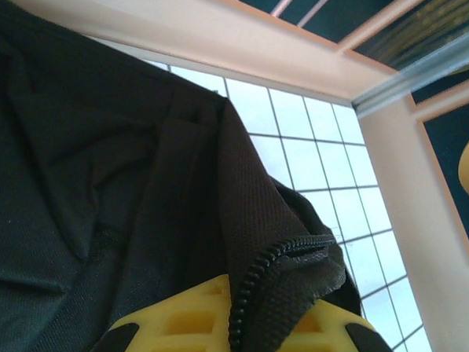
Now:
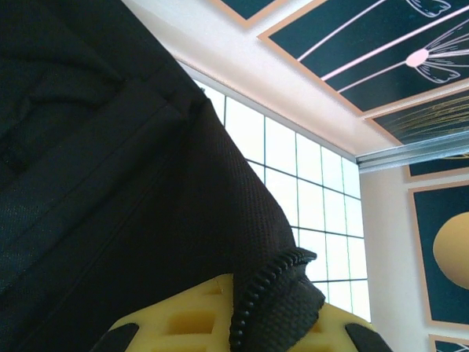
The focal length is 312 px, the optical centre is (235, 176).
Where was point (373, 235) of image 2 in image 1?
[388, 179]
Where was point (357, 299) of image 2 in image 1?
[384, 253]
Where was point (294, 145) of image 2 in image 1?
[270, 103]
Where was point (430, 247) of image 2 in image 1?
[456, 177]
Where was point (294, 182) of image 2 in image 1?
[279, 142]
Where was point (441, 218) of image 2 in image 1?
[461, 141]
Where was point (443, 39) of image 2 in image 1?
out of view
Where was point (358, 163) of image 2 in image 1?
[355, 106]
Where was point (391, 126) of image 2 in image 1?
[377, 52]
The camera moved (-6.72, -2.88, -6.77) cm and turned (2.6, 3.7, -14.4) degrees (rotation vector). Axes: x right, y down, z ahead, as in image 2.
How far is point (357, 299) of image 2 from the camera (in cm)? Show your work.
Same point in image 1: (384, 253)
Lens distortion: small
Corrected for the turn = (384, 253) rotated by (-2.6, -3.7, 14.4) degrees = (337, 298)
Disparity in x = 337 − 357 = -20 px
Pixels from centre = 337 − 235 = 102 px
Depth = (focal length × move right − pixels from centre × move ahead) ÷ disparity = (312 × (-6.72) − 102 × (-6.77)) ÷ (-20) = (-2096.64 − (-690.54)) ÷ (-20) = -1406.1 ÷ (-20) = 70.3 cm
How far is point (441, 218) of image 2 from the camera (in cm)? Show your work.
Same point in image 1: (461, 141)
Lens distortion: small
Corrected for the turn = (461, 141) rotated by (-2.6, -3.7, 14.4) degrees = (432, 209)
Disparity in x = 432 − 441 = -9 px, too small to triangulate
Depth ≈ 75.3 cm
